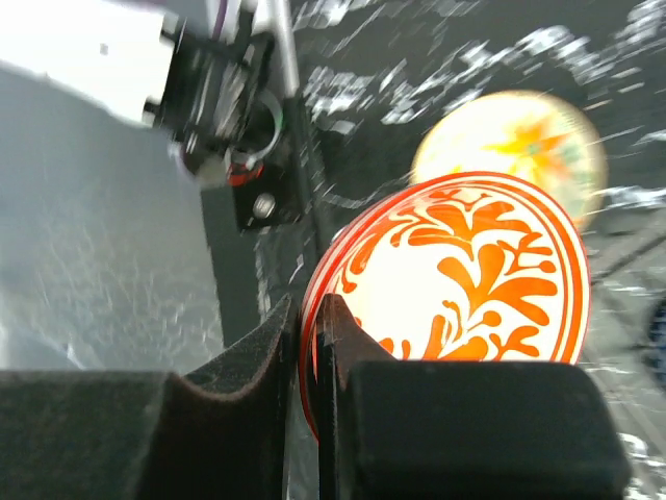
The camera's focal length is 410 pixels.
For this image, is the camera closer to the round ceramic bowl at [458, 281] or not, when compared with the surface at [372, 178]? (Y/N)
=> Y
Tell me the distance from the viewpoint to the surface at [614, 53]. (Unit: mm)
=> Approximately 309 mm.
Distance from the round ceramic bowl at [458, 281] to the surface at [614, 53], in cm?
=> Straight line: 27.9 cm.
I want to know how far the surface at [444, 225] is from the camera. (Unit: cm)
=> That's 15.2 cm.
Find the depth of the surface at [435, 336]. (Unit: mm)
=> The camera is 154 mm from the surface at [435, 336].
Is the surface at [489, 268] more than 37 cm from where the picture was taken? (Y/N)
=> N
